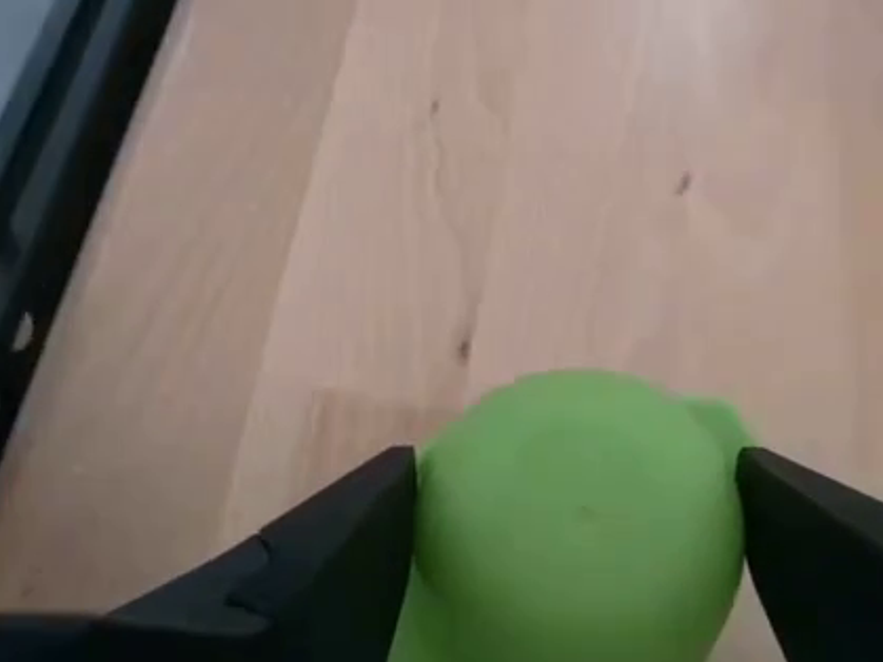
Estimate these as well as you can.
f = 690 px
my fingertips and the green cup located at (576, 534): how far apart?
0.016 metres
